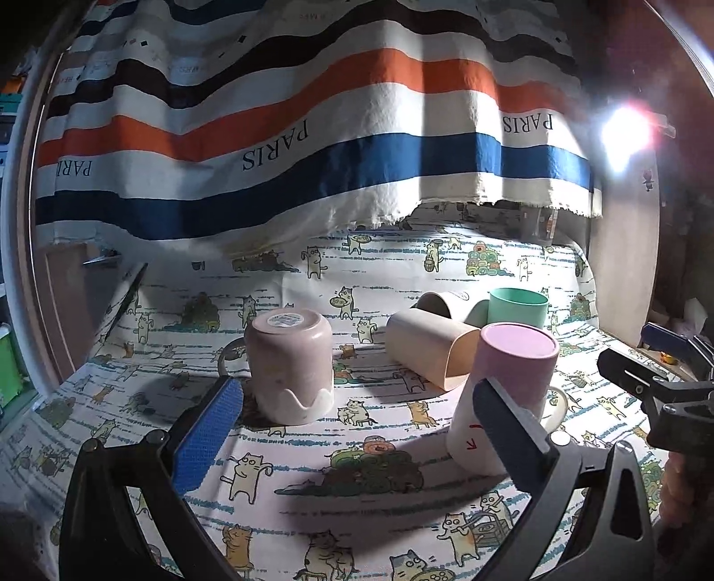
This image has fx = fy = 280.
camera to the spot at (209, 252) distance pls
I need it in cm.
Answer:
33.6 centimeters
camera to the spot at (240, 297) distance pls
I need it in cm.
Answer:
41.7 centimeters
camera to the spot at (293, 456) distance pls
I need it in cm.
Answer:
19.6 centimeters
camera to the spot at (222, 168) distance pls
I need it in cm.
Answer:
35.3 centimeters
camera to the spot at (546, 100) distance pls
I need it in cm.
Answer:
31.1 centimeters
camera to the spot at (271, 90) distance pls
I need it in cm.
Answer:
32.2 centimeters
